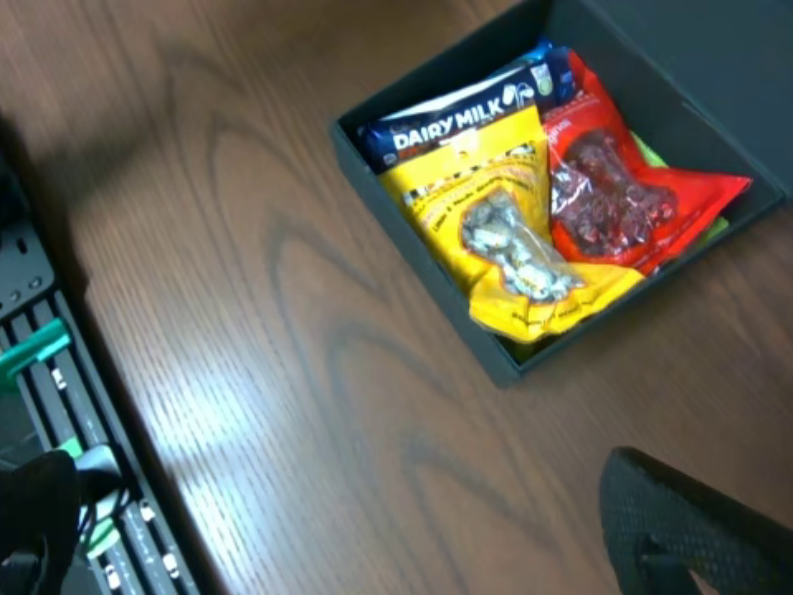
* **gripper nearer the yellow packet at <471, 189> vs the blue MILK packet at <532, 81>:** yellow packet
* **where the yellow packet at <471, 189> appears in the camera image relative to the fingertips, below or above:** above
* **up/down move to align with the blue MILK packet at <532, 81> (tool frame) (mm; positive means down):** -53
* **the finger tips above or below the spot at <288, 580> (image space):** above
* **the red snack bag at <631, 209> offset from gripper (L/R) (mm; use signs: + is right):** 178
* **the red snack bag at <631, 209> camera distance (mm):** 320
